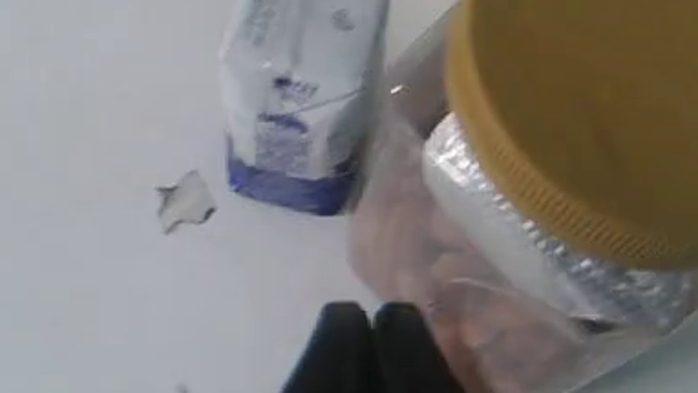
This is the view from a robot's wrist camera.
1. If arms enter from the left and right edges of the photo and the nearer arm always does the grasp, should the left arm take the jar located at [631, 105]?
no
2. Turn this picture through a half turn: is the jar then on the left or right of it?
left
